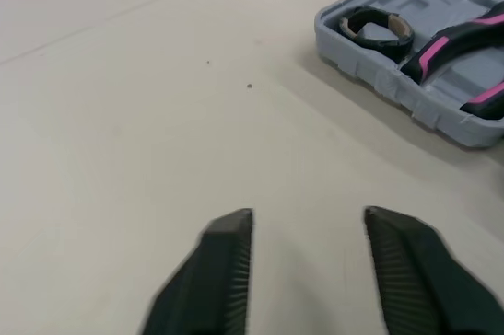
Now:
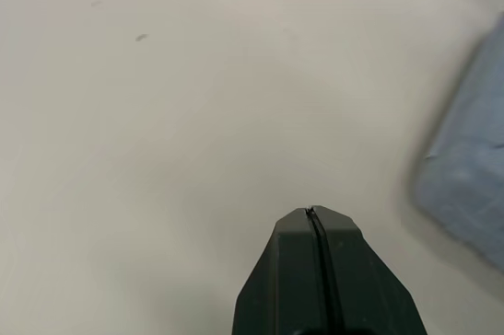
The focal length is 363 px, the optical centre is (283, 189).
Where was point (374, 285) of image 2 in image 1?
on the gripper
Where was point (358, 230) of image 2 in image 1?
on the gripper
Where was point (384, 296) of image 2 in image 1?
on the gripper
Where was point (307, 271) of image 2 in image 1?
on the gripper
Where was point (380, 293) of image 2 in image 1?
on the gripper
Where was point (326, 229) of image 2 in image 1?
on the gripper
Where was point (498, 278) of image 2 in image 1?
out of view
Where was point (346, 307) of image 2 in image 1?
on the gripper
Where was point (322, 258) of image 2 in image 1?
on the gripper
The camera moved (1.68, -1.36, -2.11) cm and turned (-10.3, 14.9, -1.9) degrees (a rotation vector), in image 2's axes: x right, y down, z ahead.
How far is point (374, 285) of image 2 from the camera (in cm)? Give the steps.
Match in image 1: it moves with the camera, so can't triangulate
Estimated depth ≈ 6.3 cm
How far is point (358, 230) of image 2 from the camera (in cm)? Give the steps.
Match in image 1: it moves with the camera, so can't triangulate
Estimated depth ≈ 7.5 cm
